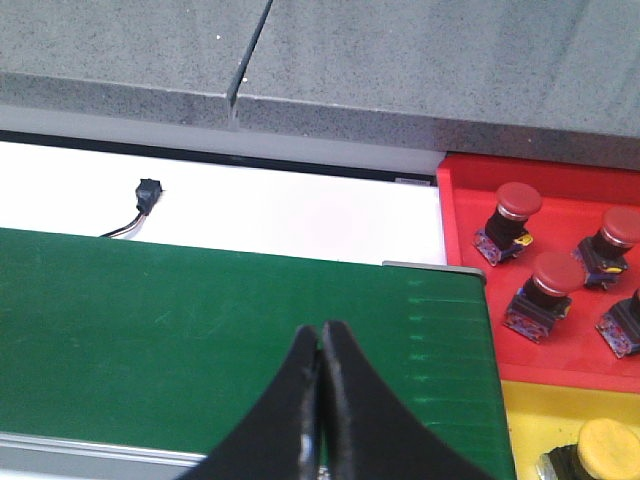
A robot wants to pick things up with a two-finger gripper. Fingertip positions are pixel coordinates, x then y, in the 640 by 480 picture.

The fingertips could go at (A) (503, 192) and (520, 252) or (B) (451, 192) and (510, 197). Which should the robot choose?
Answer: A

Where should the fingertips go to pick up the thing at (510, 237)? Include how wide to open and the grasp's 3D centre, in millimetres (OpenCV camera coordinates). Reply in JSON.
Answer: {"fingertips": [[476, 207], [541, 234]], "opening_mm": 59, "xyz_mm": [170, -7, 441]}

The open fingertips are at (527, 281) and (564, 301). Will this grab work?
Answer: No

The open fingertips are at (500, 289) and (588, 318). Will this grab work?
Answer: Yes

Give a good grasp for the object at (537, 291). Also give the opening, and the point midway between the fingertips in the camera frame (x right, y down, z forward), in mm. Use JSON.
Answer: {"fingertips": [[511, 271], [581, 312]], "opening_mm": 58, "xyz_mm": [180, 50, 390]}

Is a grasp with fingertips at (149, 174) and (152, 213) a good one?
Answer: No

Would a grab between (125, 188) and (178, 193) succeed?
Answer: Yes

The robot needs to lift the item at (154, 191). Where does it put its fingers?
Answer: [[125, 185], [176, 201]]

